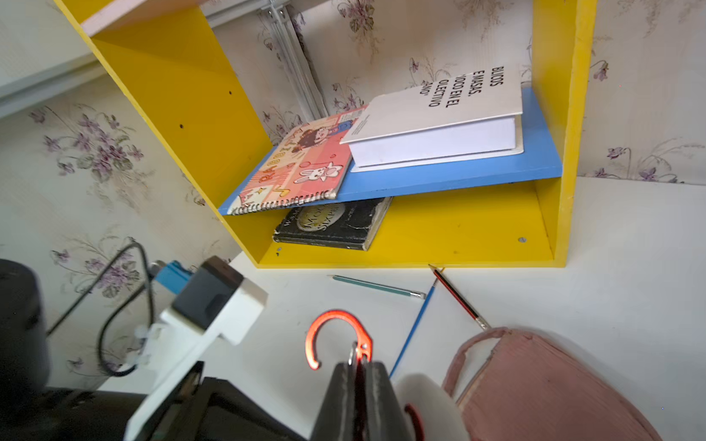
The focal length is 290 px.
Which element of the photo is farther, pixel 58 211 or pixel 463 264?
pixel 58 211

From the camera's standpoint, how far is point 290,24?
2.130 feet

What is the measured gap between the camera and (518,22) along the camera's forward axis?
42.2cm

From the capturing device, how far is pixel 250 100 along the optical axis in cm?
65.3

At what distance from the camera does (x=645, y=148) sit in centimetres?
41.4

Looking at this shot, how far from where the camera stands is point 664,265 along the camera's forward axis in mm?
318

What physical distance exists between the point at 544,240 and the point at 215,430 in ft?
1.329

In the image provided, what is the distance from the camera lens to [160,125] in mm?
410

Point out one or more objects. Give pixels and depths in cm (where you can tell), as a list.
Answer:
- red clasp (335, 313)
- decoration (434, 416)
- pink corduroy bag (553, 403): 24.3 cm

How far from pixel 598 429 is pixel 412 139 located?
0.986ft

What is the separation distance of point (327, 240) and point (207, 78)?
1.079 feet

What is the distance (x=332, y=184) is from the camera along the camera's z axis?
39.1cm

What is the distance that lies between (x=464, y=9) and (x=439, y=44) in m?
0.063

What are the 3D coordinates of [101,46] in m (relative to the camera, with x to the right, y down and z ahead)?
(-0.310, -0.200, 0.349)

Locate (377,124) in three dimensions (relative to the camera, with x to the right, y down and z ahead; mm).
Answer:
(35, -125, 395)

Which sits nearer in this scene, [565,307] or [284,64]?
[565,307]

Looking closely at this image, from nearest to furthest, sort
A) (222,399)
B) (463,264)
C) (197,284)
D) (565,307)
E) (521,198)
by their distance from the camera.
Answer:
(197,284), (222,399), (565,307), (463,264), (521,198)

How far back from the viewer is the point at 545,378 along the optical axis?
256 millimetres
